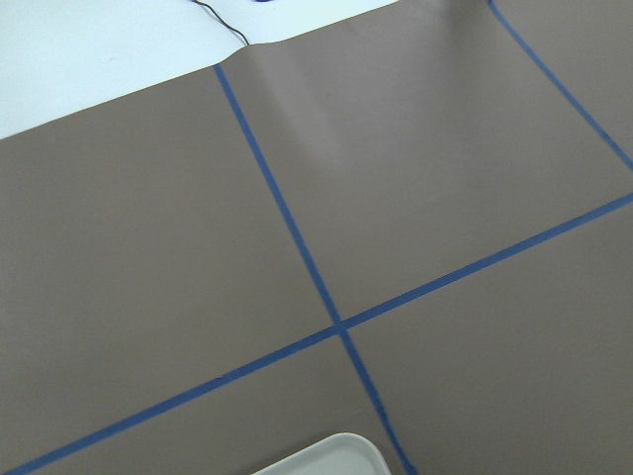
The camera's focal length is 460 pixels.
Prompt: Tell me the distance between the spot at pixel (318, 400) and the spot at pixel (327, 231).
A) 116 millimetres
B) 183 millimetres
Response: B

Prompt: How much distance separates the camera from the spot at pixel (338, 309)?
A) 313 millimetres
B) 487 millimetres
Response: B

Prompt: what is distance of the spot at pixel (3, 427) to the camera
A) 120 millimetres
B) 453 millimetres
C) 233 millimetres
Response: B

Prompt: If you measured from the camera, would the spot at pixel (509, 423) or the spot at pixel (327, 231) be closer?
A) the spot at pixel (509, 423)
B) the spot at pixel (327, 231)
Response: A

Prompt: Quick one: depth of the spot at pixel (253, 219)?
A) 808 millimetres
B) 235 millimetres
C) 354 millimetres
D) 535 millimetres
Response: D

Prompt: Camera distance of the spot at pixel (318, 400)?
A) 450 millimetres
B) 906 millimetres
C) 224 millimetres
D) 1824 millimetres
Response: A

